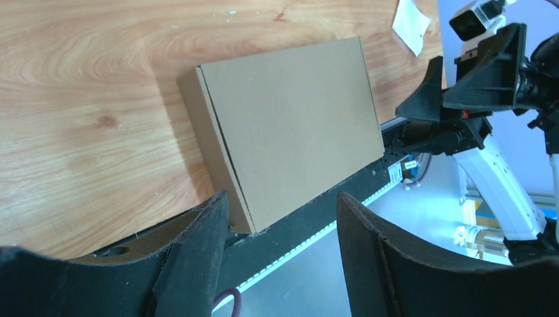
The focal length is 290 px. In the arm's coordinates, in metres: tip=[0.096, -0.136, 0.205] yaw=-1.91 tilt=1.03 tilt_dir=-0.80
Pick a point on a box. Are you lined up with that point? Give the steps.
Box: pixel (280, 105)
Spot straight below the gripper: (170, 172)
Offset right in the picture ≈ 0.104 m
Offset up in the picture ≈ 0.078 m
Picture right, in the arm's axes = (cos(yaw), sin(yaw)) = (cos(-1.91), sin(-1.91)) = (-0.333, -0.943)
Picture up, in the arm's axes = (-sin(yaw), cos(yaw)) = (0.943, -0.333)
Move = offset right × picture right + offset up × picture up = 0.104 × (-0.333, -0.943) + 0.078 × (0.943, -0.333) = (0.039, -0.124) m
Target = tip + move = (0.096, -0.136) + (0.039, -0.124) = (0.135, -0.260) m
Length of the move = √(0.039² + (-0.124)²) = 0.130 m
Lined up (within 0.02 m)? 0.130 ≥ 0.02, so no
